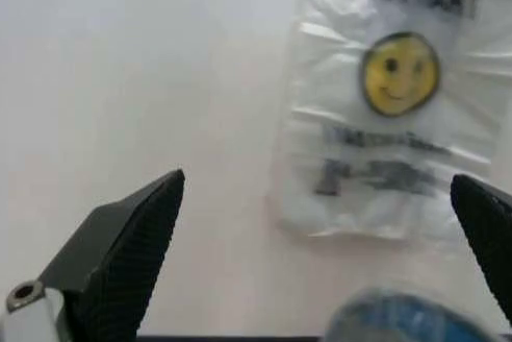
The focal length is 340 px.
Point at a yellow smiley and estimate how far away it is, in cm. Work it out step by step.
Pixel: (401, 65)
Opposite edges: (381, 39), (416, 105)
Span in the image = √((416 - 381)² + (105 - 39)²) = 75 px
Actual span ≈ 9.9 cm
Distance from the camera = focal length × actual span / span in the image = 340 × 9.9 / 75 = 44.9 cm
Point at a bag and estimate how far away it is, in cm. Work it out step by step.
Pixel: (412, 33)
Opposite edges: (288, 66), (511, 98)
Span in the image = √((511 - 288)² + (98 - 66)²) = 225 px
Actual span ≈ 28.7 cm
Distance from the camera = focal length × actual span / span in the image = 340 × 28.7 / 225 = 43.4 cm
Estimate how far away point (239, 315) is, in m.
0.566
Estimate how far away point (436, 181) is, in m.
0.502
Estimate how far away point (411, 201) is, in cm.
51.5
